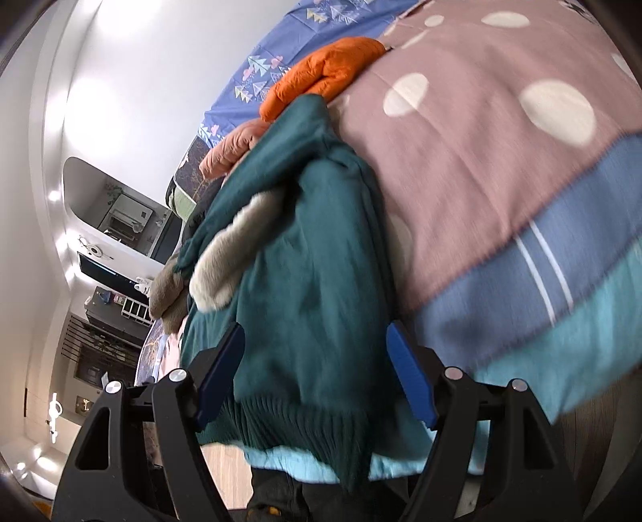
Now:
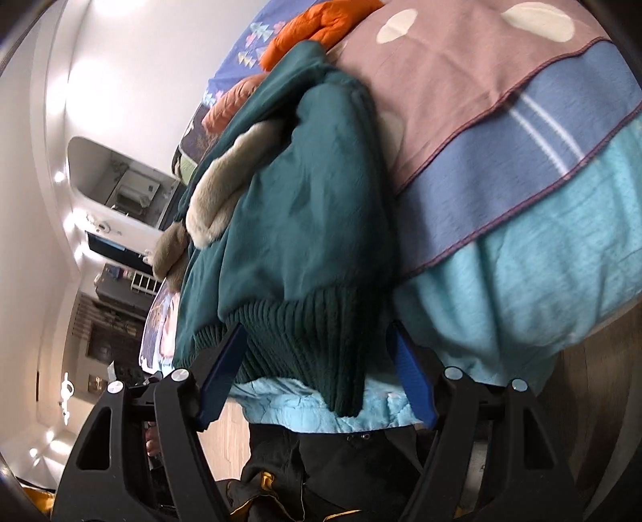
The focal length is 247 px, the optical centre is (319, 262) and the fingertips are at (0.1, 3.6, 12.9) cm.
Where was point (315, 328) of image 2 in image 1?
[332, 433]
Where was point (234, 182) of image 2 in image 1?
[238, 258]
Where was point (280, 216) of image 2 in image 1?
[289, 308]
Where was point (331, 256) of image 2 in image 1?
[346, 384]
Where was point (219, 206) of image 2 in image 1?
[223, 279]
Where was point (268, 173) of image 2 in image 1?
[273, 253]
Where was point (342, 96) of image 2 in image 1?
[351, 192]
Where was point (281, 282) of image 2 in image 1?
[296, 382]
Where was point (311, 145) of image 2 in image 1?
[319, 242]
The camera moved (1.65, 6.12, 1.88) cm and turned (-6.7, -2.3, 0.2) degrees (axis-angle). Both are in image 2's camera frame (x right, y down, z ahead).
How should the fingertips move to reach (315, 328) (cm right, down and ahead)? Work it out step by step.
In image 1: (332, 433)
Lens distortion: too large to triangulate
Depth by eye ≈ 13.9 cm
Right of the camera = (x - centre x) * depth / focal length = (315 - 319) * 13.9 / 247 = -0.2 cm
Down from the camera = (y - centre y) * depth / focal length = (328 - 262) * 13.9 / 247 = 3.7 cm
From the fingertips = (right, down, depth) - fingertips = (-0.2, 3.7, 13.9) - (0.1, 3.6, 12.9) = (-0.3, 0.1, 1.0) cm
Would closing now pinch that exact spot? maybe
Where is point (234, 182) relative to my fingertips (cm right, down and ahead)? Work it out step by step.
In image 1: (238, 258)
Lens distortion: too large to triangulate
Depth by eye ≈ 29.0 cm
Right of the camera ≈ -10.8 cm
Down from the camera ≈ -10.1 cm
From the fingertips = (right, down, depth) - fingertips = (-10.8, -10.1, 29.0) - (0.1, 3.6, 12.9) = (-10.9, -13.7, 16.1) cm
Would closing now pinch that exact spot? no
